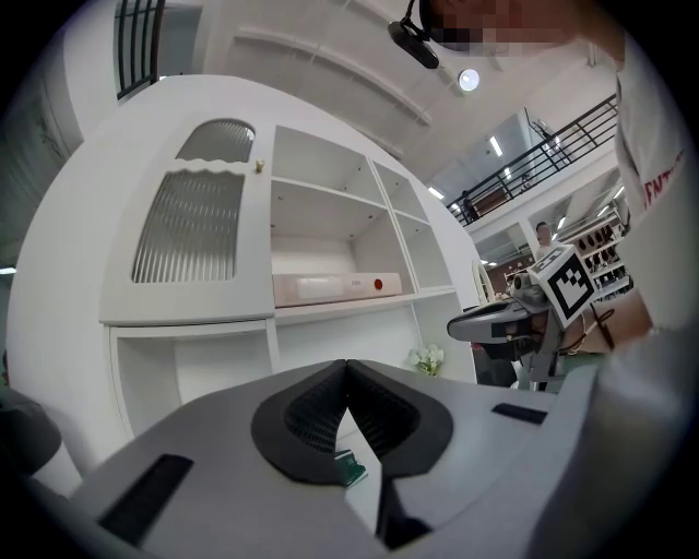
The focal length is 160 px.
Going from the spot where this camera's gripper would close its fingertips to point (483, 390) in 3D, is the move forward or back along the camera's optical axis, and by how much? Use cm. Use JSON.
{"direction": "back", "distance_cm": 5.5}

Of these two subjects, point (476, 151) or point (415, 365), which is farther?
point (476, 151)

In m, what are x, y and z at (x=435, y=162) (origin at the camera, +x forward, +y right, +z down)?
(4.126, 2.646, -3.640)

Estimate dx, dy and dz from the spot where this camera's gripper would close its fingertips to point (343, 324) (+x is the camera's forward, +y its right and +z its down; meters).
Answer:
(0.447, -0.029, 0.103)

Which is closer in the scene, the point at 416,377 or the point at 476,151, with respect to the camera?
the point at 416,377

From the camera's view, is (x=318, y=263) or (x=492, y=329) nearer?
(x=492, y=329)

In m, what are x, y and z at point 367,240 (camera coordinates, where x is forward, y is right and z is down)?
(0.617, 0.068, -0.149)

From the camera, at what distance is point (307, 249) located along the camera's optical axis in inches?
22.76

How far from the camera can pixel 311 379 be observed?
3.22 inches

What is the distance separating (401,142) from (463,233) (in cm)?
397.3

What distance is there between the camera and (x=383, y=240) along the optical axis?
0.548 m

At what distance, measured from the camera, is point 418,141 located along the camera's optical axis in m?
3.868

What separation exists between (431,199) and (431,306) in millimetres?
1474

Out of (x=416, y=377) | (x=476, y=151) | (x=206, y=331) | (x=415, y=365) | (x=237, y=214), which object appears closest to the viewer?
(x=416, y=377)

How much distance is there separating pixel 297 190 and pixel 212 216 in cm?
21.5

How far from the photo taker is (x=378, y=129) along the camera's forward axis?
3578 millimetres

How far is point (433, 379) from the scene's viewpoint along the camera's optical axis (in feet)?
0.244

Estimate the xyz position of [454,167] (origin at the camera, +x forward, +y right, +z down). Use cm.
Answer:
(430.9, 349.9, -373.3)

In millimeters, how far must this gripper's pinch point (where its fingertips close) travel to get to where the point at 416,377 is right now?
42

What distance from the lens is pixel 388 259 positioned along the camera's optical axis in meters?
0.537

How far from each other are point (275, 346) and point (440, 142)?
6.035 metres

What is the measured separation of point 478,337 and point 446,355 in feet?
2.070

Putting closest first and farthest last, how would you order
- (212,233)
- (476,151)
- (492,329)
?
(492,329) < (212,233) < (476,151)

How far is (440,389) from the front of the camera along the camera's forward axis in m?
0.065

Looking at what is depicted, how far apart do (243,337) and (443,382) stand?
0.469 m

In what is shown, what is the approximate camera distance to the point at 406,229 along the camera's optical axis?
0.667 meters

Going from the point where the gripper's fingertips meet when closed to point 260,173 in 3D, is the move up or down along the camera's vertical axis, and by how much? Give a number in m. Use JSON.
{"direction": "up", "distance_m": 0.288}
